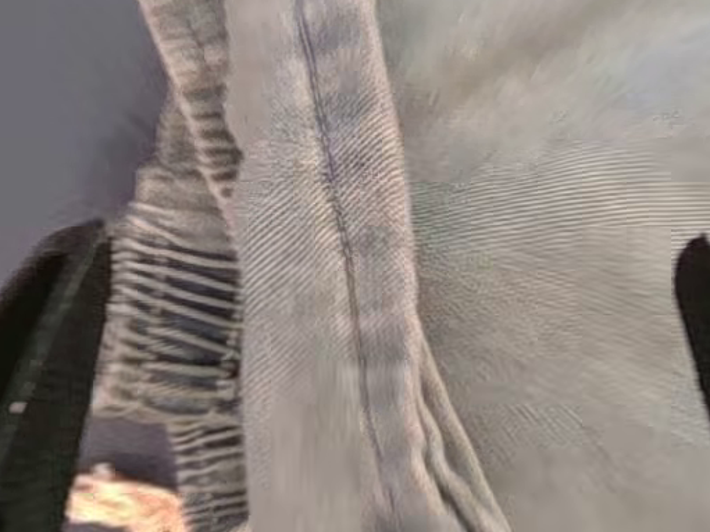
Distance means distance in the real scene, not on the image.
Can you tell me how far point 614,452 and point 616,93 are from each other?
0.105 meters

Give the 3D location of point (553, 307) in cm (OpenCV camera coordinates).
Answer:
(5.8, 1.2, 26.3)

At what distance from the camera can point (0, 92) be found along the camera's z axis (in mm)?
316

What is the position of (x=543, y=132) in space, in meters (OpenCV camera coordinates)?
(0.055, -0.039, 0.267)

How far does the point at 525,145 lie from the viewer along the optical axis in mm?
266

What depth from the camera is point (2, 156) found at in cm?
31.3

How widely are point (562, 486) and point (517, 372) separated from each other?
0.114 ft

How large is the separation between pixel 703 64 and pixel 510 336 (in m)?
0.099

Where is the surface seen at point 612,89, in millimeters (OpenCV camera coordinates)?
(76, -52, 269)

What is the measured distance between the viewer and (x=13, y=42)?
12.53 inches

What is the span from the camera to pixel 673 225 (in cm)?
26.8

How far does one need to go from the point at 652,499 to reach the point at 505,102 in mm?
122

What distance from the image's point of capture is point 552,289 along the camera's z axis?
0.865 ft

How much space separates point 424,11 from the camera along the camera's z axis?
0.259 meters

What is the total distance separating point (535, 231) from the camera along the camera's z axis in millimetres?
264

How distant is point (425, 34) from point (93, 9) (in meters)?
0.131

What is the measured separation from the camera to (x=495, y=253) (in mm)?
263
